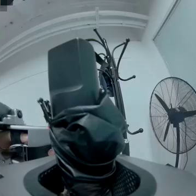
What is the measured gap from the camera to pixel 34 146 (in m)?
0.09

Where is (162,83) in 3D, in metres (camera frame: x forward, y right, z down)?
(0.839, 0.728, -0.179)

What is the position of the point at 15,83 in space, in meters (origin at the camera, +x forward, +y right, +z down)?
(1.385, -1.886, -0.413)

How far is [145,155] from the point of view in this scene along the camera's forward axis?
106.5 centimetres

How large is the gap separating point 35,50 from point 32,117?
5.623 ft

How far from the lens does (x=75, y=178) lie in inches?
2.05

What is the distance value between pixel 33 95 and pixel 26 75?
58.0cm

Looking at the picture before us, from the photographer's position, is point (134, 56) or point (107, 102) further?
point (134, 56)

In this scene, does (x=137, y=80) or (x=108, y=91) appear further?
(x=137, y=80)

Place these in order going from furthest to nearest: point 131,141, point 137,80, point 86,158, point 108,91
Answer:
point 137,80
point 131,141
point 108,91
point 86,158

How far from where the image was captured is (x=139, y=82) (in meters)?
1.42

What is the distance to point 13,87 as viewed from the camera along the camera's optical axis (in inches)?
53.66

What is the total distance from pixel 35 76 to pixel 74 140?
1925 mm

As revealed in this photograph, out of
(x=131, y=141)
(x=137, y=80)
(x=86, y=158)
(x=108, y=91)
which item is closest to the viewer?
(x=86, y=158)

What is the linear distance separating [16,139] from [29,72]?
205.9cm

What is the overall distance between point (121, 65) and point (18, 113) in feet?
5.38

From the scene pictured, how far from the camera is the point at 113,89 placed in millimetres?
528

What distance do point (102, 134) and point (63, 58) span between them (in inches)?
3.05

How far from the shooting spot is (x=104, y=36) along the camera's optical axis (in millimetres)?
1744

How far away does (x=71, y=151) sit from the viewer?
0.06 meters

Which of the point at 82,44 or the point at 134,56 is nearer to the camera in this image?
the point at 82,44

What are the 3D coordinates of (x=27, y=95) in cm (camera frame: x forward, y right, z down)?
(130.7, -137.5, -10.0)

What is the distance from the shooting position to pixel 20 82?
4.563 ft
